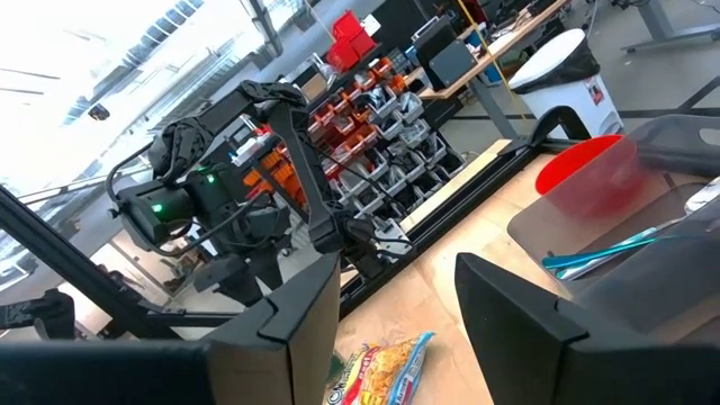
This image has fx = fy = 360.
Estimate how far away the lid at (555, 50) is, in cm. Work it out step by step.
Real span ≈ 48.1 cm
Opposite edges: (514, 88), (579, 29)
Apparent span = √((579 - 514)² + (88 - 29)²) = 88 px
Distance from the camera = focal length · real span / apparent span = 360 · 48.1 / 88 = 196.8 cm
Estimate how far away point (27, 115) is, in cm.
337.1
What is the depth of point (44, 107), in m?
3.457
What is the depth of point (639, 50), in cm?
262.3
